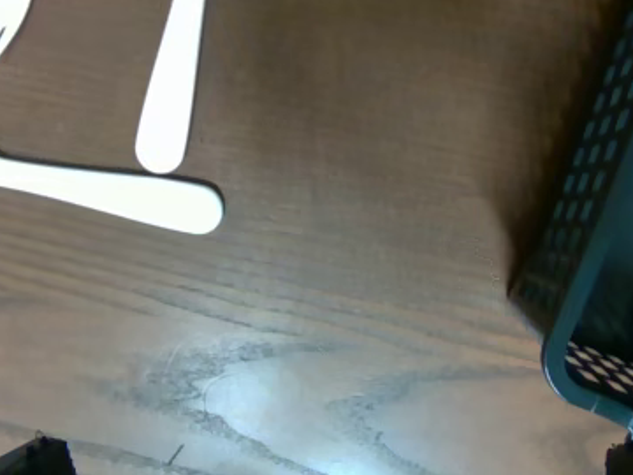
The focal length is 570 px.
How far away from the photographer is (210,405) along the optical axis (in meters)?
0.278

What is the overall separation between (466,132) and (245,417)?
6.86 inches

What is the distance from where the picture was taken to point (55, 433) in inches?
10.94

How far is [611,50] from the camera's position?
0.267m

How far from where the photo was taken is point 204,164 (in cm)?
26.9

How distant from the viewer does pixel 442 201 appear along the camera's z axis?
0.892 ft

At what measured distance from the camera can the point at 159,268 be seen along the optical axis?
0.893 ft

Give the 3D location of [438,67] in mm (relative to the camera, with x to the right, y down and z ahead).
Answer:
(57, -78, 267)

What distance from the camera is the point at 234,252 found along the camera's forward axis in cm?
27.2

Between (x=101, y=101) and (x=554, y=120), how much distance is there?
211 mm

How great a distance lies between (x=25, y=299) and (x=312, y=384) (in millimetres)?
143

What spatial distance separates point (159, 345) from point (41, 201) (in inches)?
3.40

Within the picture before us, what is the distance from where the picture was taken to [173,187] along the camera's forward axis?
0.879 ft

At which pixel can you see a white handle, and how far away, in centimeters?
[174,74], 26.5 centimeters

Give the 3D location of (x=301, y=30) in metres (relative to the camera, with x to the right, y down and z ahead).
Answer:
(-0.007, -0.094, 0.265)
